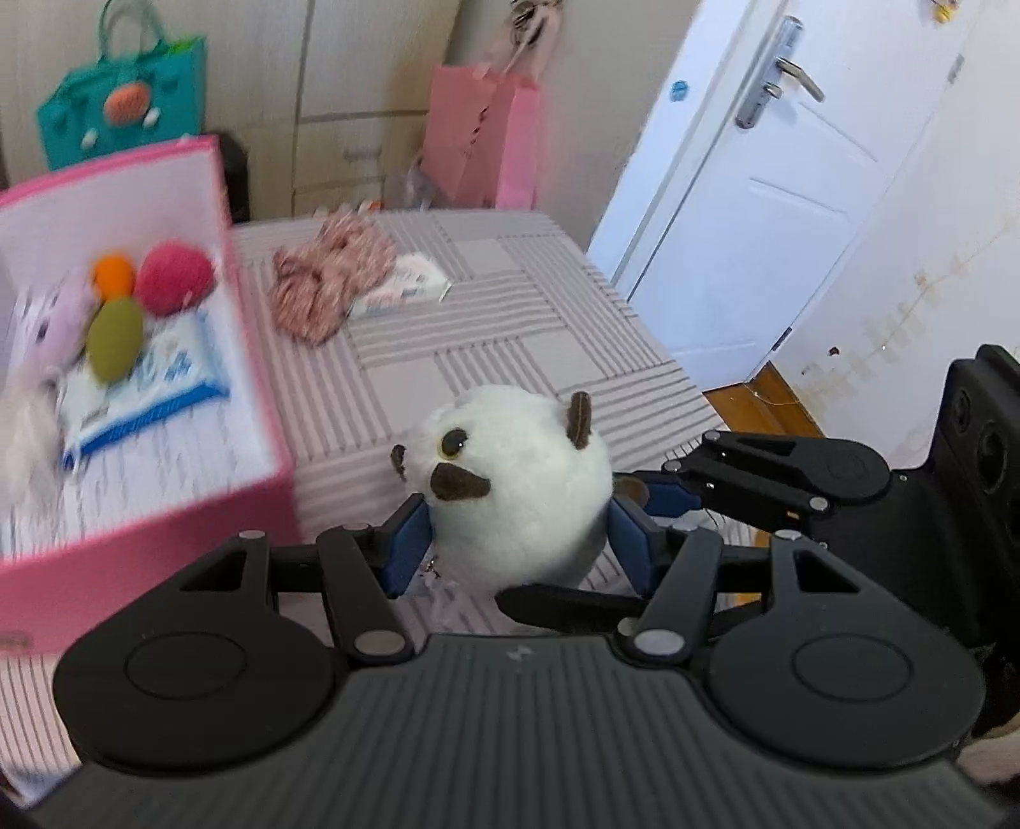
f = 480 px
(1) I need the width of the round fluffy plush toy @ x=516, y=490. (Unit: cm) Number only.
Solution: 6.1
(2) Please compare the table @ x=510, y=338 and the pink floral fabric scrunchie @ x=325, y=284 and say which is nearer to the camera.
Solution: pink floral fabric scrunchie
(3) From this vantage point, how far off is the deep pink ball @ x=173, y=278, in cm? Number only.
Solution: 26.5
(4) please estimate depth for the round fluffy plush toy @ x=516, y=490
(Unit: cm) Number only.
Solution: 13.7
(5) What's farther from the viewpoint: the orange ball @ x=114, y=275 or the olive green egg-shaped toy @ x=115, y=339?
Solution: orange ball
